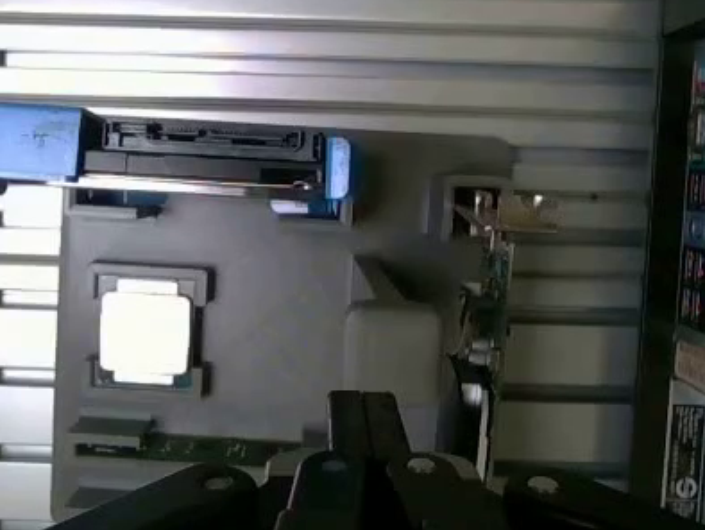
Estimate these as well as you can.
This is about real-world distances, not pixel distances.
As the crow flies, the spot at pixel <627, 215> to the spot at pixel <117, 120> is 26.2cm.
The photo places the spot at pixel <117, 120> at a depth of 18.8cm.
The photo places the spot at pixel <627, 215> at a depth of 35.6cm.
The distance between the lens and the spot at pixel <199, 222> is 33.6cm.
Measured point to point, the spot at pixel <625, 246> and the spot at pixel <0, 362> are 31.9cm apart.
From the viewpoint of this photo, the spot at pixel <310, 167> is 18.9cm away.
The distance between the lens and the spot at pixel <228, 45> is 33.6cm.
